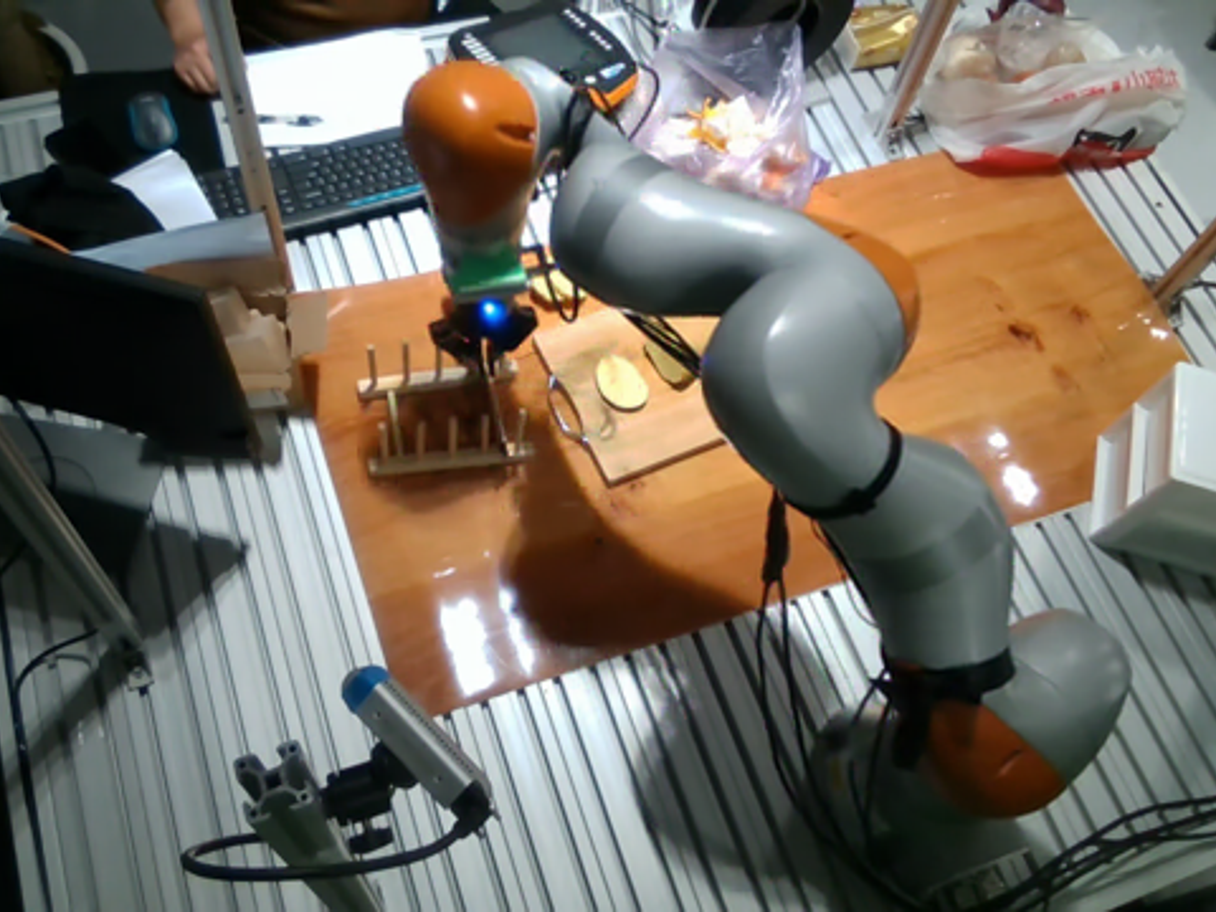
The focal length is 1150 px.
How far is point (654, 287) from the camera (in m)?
0.979
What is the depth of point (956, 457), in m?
0.948
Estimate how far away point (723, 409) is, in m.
0.901
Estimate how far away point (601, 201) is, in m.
0.977
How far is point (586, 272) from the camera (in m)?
1.000
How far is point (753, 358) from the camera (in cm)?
87.6
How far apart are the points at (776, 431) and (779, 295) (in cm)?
11.0
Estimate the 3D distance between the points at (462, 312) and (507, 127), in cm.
27.9
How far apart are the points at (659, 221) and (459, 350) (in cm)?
45.7
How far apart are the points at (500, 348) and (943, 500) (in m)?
0.613
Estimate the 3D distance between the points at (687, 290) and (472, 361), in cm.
44.8
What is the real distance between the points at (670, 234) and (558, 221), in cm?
10.4
